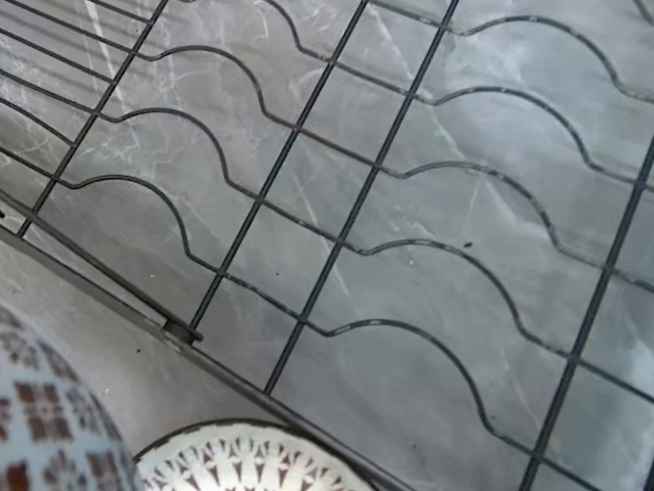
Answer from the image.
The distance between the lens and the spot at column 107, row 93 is 11.6 in.
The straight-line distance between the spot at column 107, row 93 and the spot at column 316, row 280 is 5.5 in.
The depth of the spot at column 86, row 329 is 10.5 in.
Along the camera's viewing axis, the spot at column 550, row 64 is 12.0 in out.
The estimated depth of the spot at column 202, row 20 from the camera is 12.2 in.
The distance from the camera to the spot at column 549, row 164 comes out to 11.5 in.
